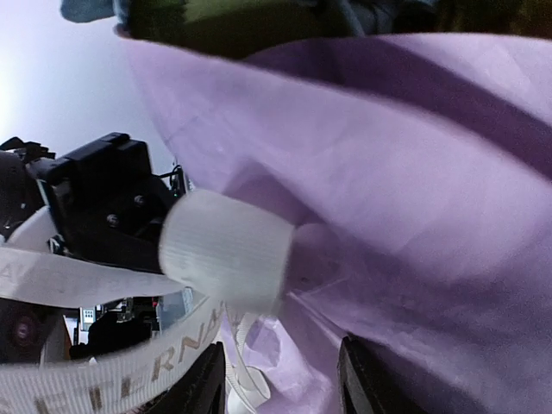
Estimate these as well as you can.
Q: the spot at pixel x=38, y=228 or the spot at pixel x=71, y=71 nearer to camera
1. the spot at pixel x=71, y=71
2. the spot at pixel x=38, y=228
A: 2
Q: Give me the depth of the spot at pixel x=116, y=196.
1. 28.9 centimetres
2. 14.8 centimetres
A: 2
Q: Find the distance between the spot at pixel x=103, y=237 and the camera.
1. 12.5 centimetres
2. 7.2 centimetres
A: 1
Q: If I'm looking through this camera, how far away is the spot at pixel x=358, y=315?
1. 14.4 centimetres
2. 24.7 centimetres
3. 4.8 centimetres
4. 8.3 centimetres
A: 4
